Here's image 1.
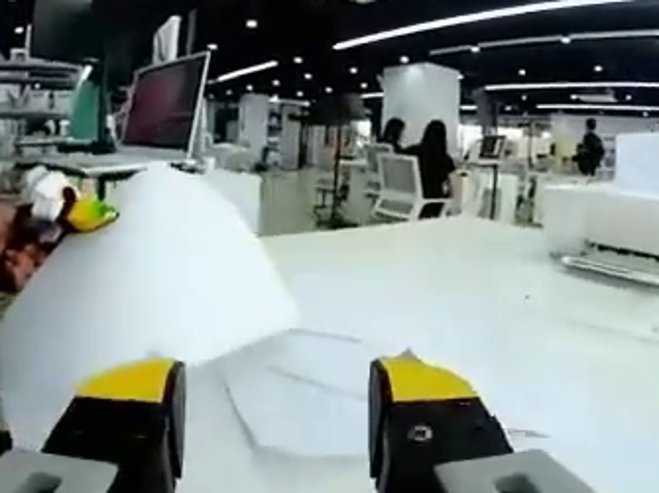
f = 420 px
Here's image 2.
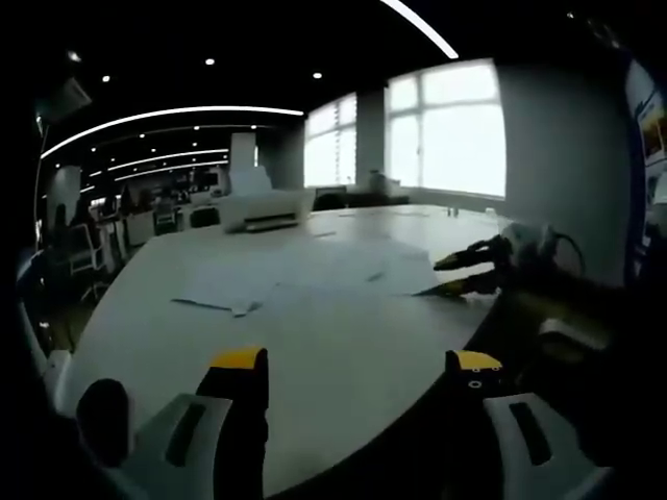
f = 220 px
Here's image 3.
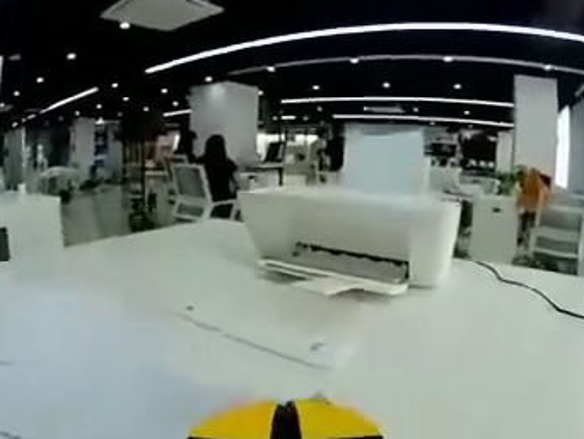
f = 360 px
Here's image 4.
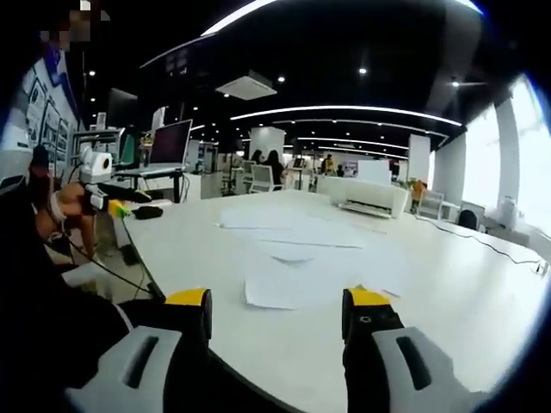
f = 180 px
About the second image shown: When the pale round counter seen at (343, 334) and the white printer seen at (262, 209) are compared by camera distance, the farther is the white printer.
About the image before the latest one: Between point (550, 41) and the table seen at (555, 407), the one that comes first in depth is the table seen at (555, 407).
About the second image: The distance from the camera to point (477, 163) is 2023 millimeters.
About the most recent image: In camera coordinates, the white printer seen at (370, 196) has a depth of 821 millimeters.
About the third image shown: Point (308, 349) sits 401 millimeters from the camera.
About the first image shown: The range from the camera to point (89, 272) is 295 millimeters.
